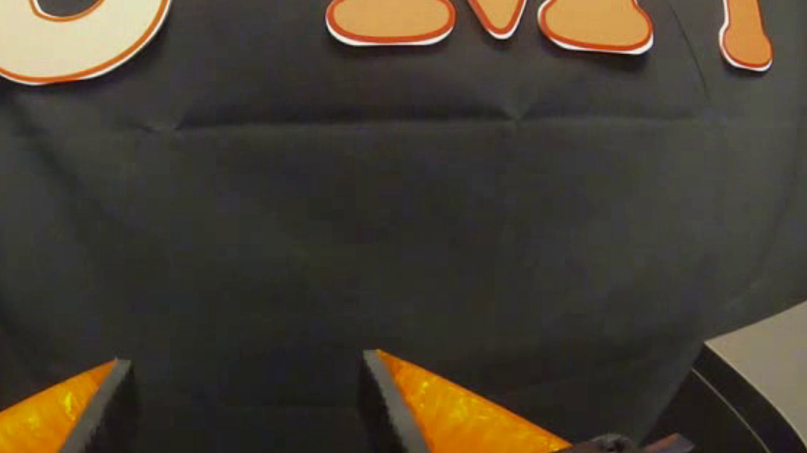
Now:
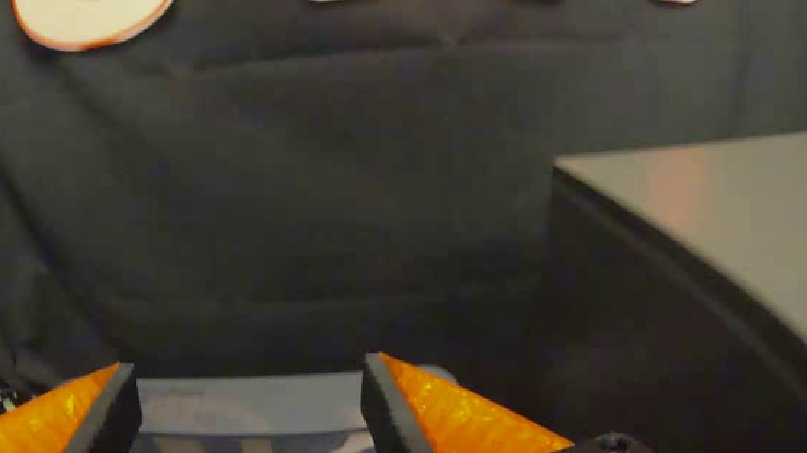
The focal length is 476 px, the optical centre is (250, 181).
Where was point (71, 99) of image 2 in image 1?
[29, 146]
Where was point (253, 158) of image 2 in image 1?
[244, 243]
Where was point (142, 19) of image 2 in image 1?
[119, 52]
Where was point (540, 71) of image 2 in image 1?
[611, 156]
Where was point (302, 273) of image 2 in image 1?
[291, 377]
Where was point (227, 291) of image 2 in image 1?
[199, 386]
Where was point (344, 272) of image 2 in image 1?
[342, 379]
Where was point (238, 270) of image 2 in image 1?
[215, 367]
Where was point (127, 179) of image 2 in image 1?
[86, 250]
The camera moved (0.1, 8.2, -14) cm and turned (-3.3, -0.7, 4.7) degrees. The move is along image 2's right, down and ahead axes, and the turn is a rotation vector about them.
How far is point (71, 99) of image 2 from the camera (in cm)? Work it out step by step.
In image 1: (29, 146)
Lens distortion: too large to triangulate
Depth ≈ 66.3 cm
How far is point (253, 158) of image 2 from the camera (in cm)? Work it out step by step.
In image 1: (244, 243)
Lens distortion: too large to triangulate
Depth ≈ 64.5 cm
